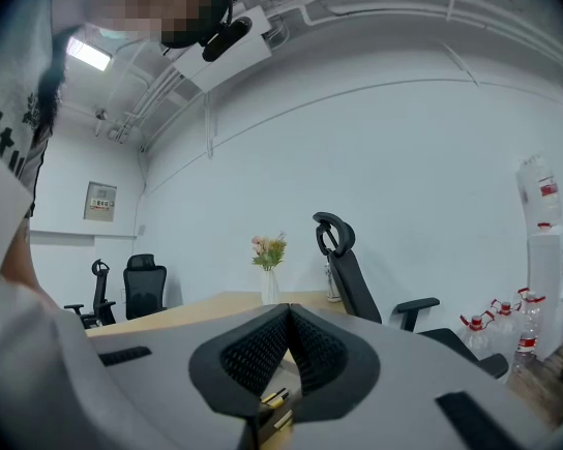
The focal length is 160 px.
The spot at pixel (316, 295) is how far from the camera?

roughly 845 mm

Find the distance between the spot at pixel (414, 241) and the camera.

roughly 705 mm

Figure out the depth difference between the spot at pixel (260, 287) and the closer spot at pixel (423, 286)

roughly 460 mm

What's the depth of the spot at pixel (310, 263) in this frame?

roughly 961 mm

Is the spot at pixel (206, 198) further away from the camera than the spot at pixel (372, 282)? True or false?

true

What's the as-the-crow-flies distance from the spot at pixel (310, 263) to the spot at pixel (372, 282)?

roughly 389 mm

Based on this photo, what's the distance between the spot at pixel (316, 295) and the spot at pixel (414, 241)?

roughly 649 mm

